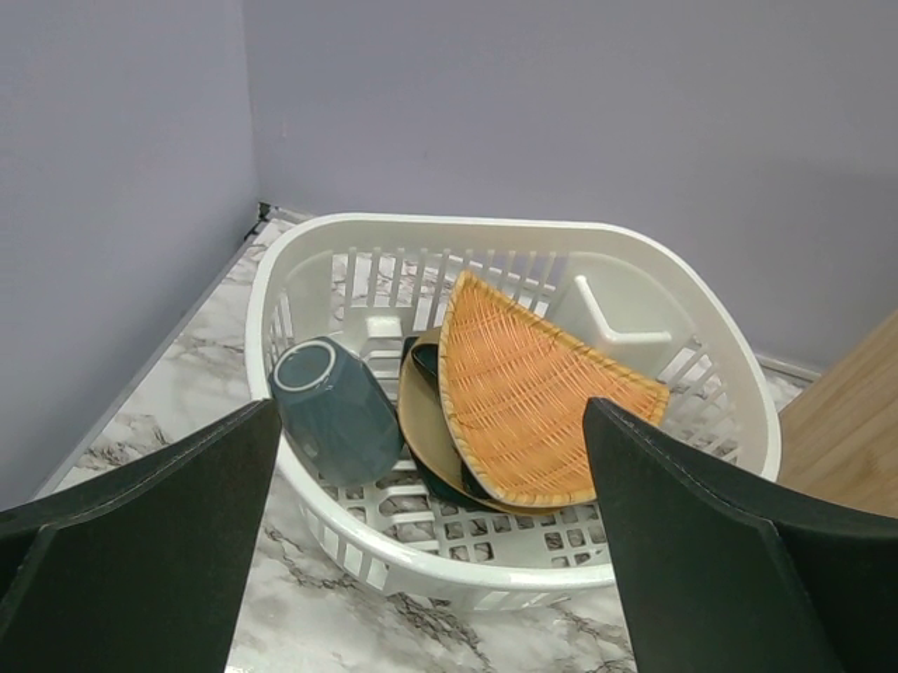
If I tell you to grab whichever is farther right in the image, which do you take, the orange woven wedge at x=526, y=393 or the dark cup at x=334, y=407? Answer: The orange woven wedge.
Looking from the camera, should the label 'the orange woven wedge at x=526, y=393 is on the left of the dark cup at x=334, y=407' be rejected? Answer: Yes.
